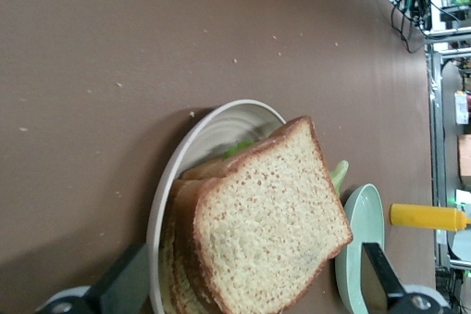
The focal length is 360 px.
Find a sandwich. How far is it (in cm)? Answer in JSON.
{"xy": [266, 241], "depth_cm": 23.9}
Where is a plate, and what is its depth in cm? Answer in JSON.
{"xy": [201, 143], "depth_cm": 25.8}
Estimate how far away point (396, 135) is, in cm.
89.2
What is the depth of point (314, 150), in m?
0.297
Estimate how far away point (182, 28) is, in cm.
26.5
